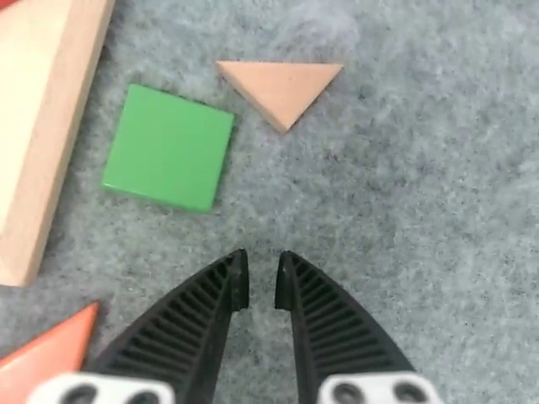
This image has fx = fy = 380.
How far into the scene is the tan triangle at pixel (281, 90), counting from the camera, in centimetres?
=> 13.3 cm
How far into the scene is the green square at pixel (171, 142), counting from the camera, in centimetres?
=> 12.1 cm
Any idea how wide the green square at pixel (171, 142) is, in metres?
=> 0.033 m
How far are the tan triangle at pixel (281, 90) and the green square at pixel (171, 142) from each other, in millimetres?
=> 42 mm
